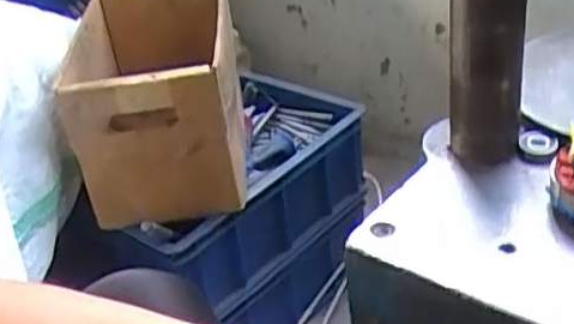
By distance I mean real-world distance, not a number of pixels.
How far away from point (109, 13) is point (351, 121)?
40.7 centimetres

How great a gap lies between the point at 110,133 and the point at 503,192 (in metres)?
0.45

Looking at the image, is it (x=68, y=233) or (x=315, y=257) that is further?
(x=315, y=257)

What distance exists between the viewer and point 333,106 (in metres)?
1.14

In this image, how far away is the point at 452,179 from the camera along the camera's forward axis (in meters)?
0.68

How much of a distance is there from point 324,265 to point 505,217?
511 mm

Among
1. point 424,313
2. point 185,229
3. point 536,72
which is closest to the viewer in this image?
point 424,313

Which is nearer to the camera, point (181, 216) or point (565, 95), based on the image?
point (565, 95)

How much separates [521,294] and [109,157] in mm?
507

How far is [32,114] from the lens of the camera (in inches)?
35.15

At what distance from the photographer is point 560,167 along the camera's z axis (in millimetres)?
618

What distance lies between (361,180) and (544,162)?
536mm

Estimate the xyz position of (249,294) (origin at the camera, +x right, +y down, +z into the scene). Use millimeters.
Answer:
(-50, 178, 1005)

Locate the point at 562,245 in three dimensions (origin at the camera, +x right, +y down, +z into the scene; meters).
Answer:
(0.223, 0.067, 0.598)

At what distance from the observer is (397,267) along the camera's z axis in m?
0.60

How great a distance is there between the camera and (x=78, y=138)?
0.87 metres

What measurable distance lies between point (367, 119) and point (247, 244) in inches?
23.14

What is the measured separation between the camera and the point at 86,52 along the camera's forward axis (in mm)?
985

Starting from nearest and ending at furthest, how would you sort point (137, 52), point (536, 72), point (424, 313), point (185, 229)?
point (424, 313) → point (536, 72) → point (185, 229) → point (137, 52)

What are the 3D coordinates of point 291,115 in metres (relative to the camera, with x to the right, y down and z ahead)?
(0.008, -0.075, 1.209)

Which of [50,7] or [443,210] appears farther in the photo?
[50,7]

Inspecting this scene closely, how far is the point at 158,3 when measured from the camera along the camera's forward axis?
43.31 inches

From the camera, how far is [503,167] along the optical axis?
68.2cm
